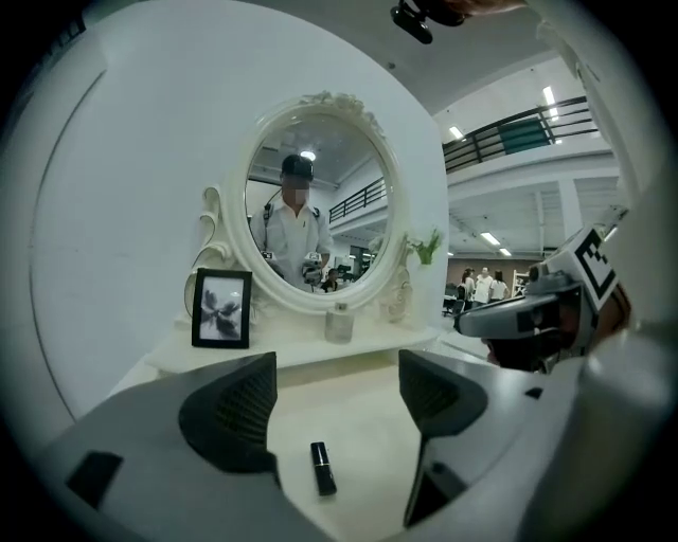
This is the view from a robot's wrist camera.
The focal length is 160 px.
> Pixel (470,193) is how far from the camera? Answer in millimeters. Just the number.
2003
> Assess if pixel (248,325) is at a larger distance from the camera than pixel (407,238). (Y/N)
N.
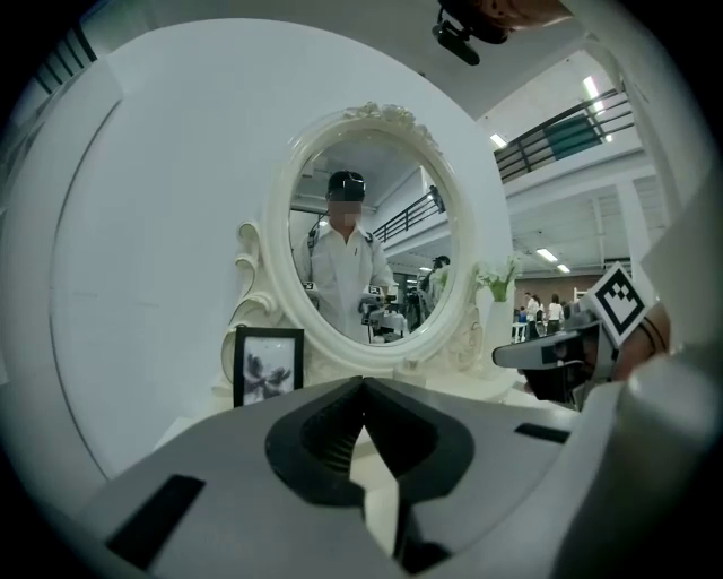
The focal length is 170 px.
> Pixel (258,186) is how far from the camera? Answer in millimeters. Just the number.
284
> Assess if pixel (273,308) is at a larger distance from the camera than pixel (486,328). (Y/N)
N.
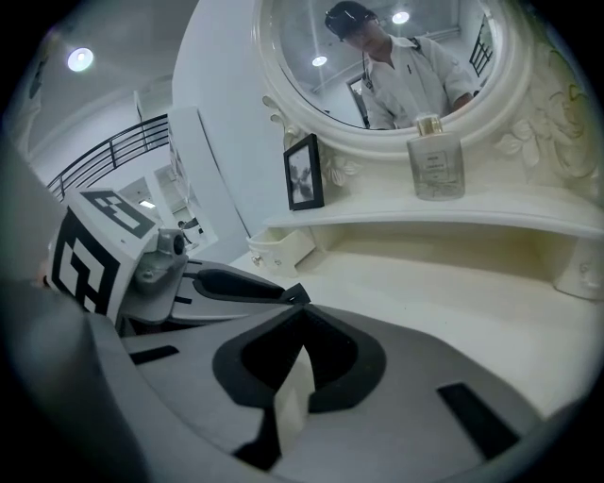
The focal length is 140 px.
> Pixel (255,336) is how far from the camera? Answer in millimeters. Just the number.
63
> Assess if pixel (350,224) is at a larger distance from the camera than pixel (332,263). (Y/N)
Y.
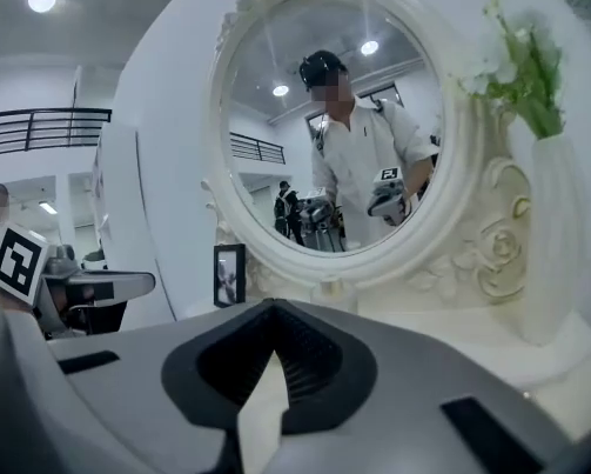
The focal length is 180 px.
> Pixel (303,313) is how far from the camera? Answer in millimeters. Just the number.
92
> Assess if pixel (140,215) is at a larger distance from the camera than pixel (267,221). (Y/N)
Y.
